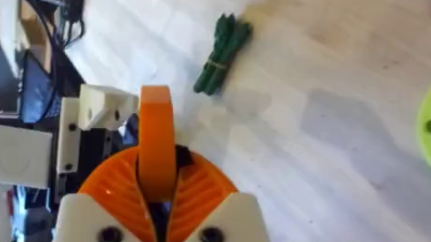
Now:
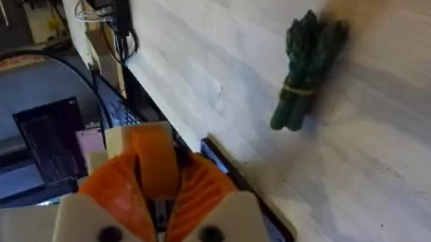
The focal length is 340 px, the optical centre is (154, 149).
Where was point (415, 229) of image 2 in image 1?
[270, 160]
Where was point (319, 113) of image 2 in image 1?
[227, 85]
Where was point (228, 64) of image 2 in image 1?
[166, 50]
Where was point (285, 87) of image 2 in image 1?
[208, 61]
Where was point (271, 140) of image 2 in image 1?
[188, 110]
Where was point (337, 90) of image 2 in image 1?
[240, 69]
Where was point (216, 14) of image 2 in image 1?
[165, 10]
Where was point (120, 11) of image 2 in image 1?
out of view
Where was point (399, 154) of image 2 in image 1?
[269, 110]
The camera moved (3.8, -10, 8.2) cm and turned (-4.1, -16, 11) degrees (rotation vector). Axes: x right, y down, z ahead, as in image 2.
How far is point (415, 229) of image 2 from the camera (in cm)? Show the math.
Match in image 1: (270, 160)
Lens distortion: small
Without the rotation = (270, 160) rotated by (4.1, 16, -11) degrees = (388, 100)
Disparity in y = 100 − 229 = -129 px
Pixels from centre = 100 − 149 = -49 px
Depth = (focal length × move down − pixels from centre × move ahead) ÷ disparity = (340 × (-10) − (-49) × 8.2) ÷ (-129) = (-3400 − (-401.8)) ÷ (-129) = -2998.2 ÷ (-129) = 23.2 cm
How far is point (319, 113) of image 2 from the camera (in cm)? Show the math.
Match in image 1: (227, 85)
Lens distortion: small
Without the rotation = (227, 85) rotated by (4.1, 16, -11) degrees = (319, 27)
Disparity in y = 27 − 113 = -86 px
Pixels from centre = 27 − 149 = -122 px
Depth = (focal length × move down − pixels from centre × move ahead) ÷ disparity = (340 × (-10) − (-122) × 8.2) ÷ (-86) = (-3400 − (-1000.4)) ÷ (-86) = -2399.6 ÷ (-86) = 27.9 cm
